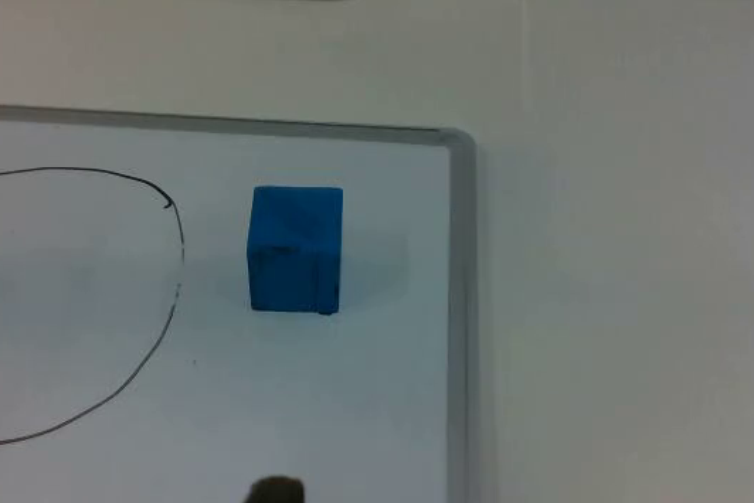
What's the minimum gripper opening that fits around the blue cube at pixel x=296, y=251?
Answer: approximately 4.9 centimetres
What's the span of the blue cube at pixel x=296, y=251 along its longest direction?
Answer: approximately 6.9 centimetres
